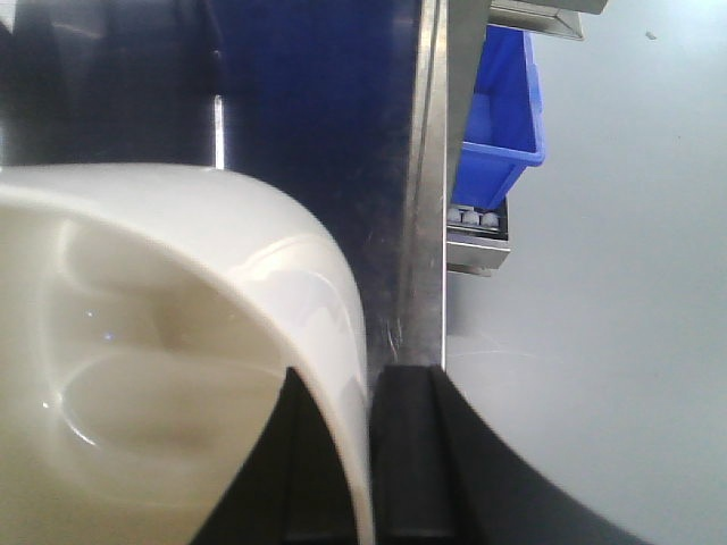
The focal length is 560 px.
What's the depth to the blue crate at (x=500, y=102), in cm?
Approx. 118.8 cm

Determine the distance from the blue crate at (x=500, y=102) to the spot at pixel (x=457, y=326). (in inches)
Approx. 19.0 in

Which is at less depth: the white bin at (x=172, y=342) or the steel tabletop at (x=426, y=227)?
The white bin

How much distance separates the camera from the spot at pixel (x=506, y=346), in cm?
Approx. 117.9 cm

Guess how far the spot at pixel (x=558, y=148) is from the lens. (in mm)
Approx. 1491 mm

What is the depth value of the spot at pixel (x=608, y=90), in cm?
Approx. 162.8 cm

